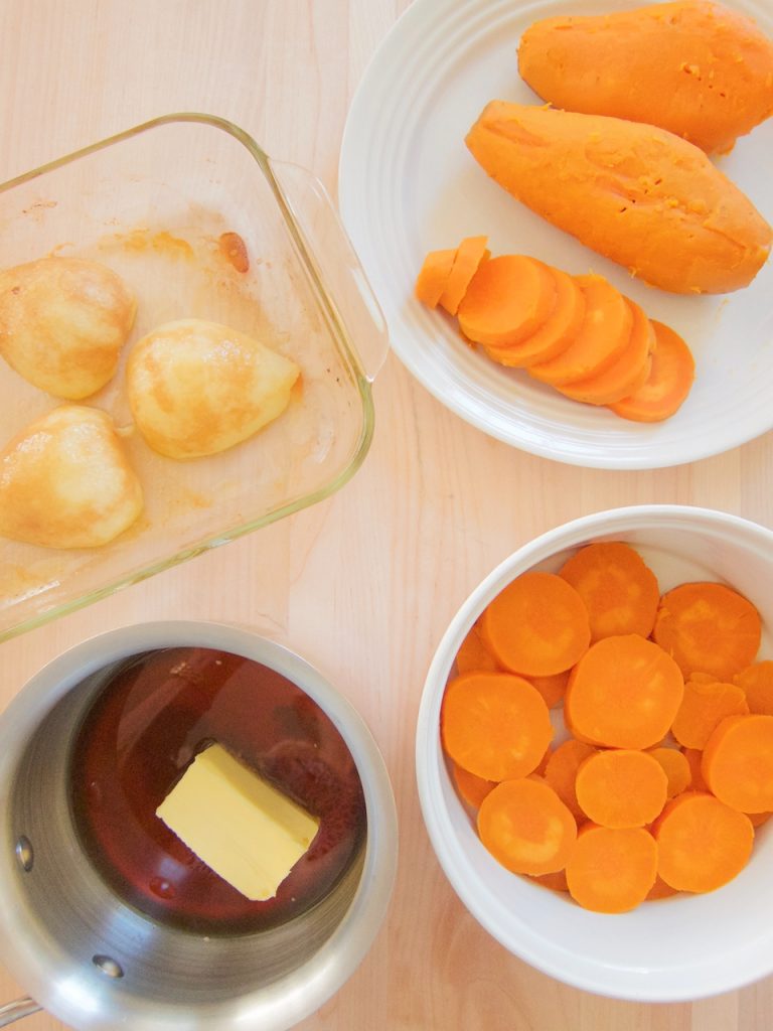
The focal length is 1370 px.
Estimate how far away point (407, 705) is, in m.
0.682
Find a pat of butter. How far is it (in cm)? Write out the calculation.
Location: (239, 823)
Opposite edges: (182, 775), (290, 868)
Span in the image = sqrt((290 - 182)**2 + (868 - 775)**2) = 143 px
Physical span ~ 6.3 cm
Depth = focal length * physical span / span in the image = 1370 * 6.3 / 143 = 60.4 cm
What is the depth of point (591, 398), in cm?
69.4
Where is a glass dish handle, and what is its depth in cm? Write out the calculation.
Location: (334, 263)
Opposite edges: (285, 162), (381, 363)
Span in the image = sqrt((381 - 285)**2 + (363 - 162)**2) = 223 px
Physical span ~ 10.6 cm
Depth = focal length * physical span / span in the image = 1370 * 10.6 / 223 = 65.1 cm
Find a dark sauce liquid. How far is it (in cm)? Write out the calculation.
Location: (162, 753)
Opposite edges: (84, 724), (353, 854)
Span in the image = sqrt((353 - 84)**2 + (854 - 724)**2) = 299 px
Physical span ~ 13.7 cm
Depth = focal length * physical span / span in the image = 1370 * 13.7 / 299 = 62.8 cm
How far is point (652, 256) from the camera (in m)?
0.694
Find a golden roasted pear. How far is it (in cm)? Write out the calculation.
Location: (204, 387)
Opposite edges: (128, 393), (295, 381)
Span in the image = sqrt((295 - 128)**2 + (393 - 381)**2) = 167 px
Physical span ~ 7.8 cm
Depth = focal length * physical span / span in the image = 1370 * 7.8 / 167 = 64.0 cm
